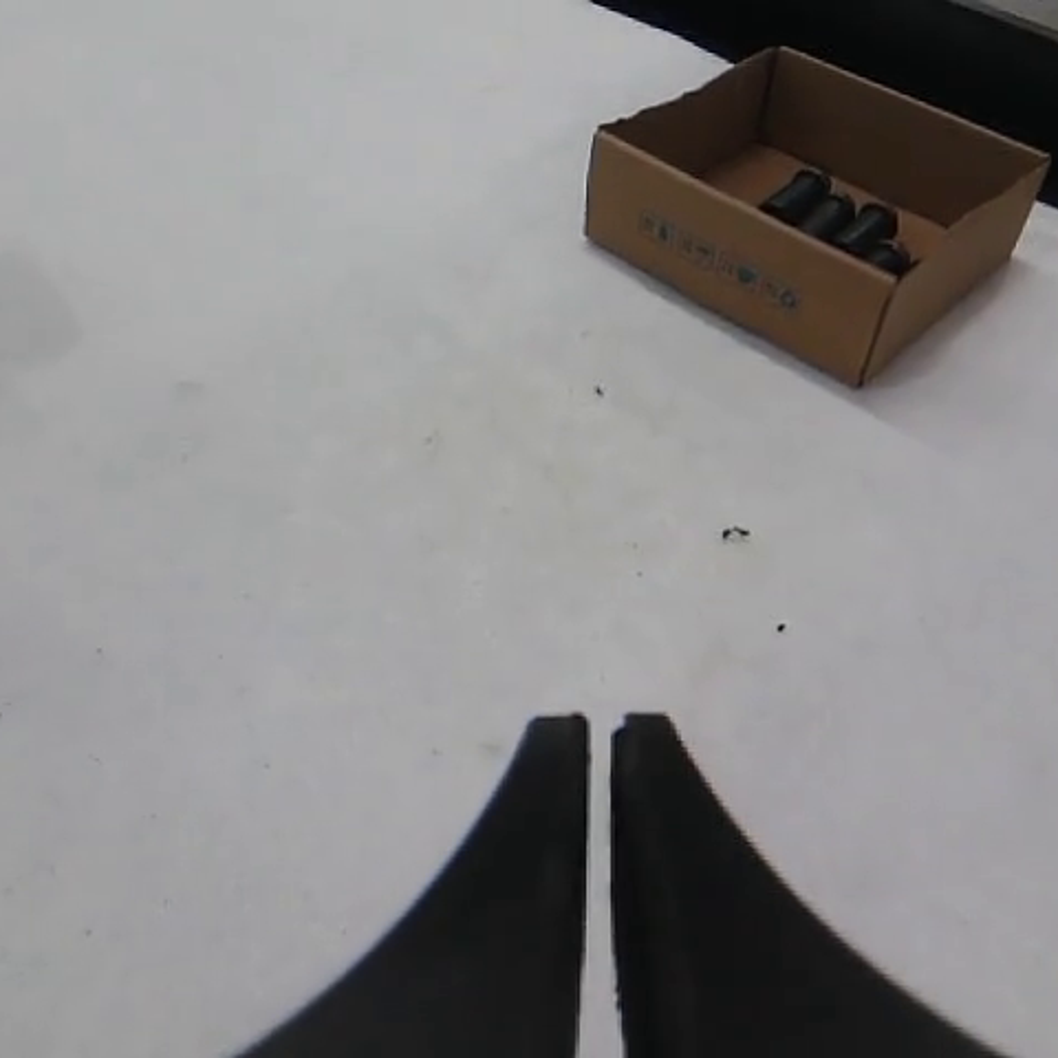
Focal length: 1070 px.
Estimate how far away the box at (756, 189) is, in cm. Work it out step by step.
Physical size ≈ 18.7 cm
Endpoints: (604, 126), (983, 284)
Size in pixels = √((983 − 604)² + (284 − 126)²) = 411 px
Distance = focal length × physical size / size in pixels = 1070 × 18.7 / 411 = 48.7 cm
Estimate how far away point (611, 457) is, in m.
0.40
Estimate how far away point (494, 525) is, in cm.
36.9
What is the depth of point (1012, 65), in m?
0.59
